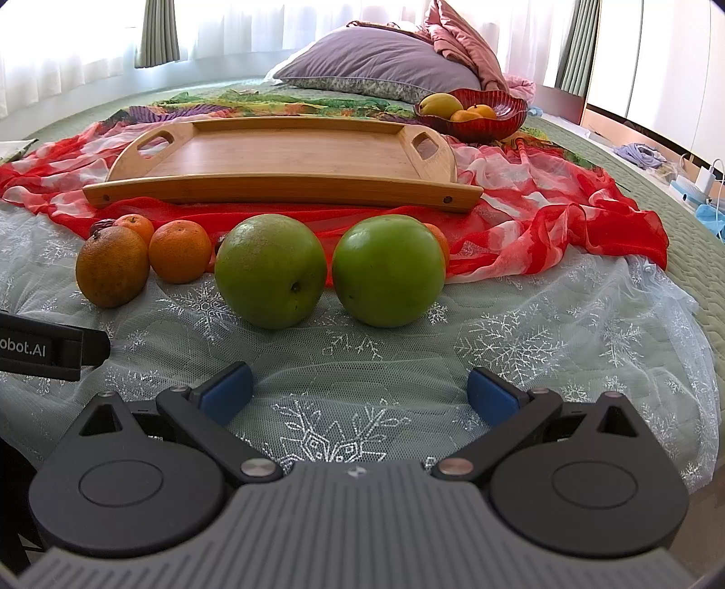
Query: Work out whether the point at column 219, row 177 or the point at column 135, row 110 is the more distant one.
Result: the point at column 135, row 110
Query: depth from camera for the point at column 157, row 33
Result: about 108.8 centimetres
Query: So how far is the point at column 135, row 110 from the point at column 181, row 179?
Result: about 50.6 centimetres
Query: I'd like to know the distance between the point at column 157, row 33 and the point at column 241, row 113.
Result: about 137.4 centimetres
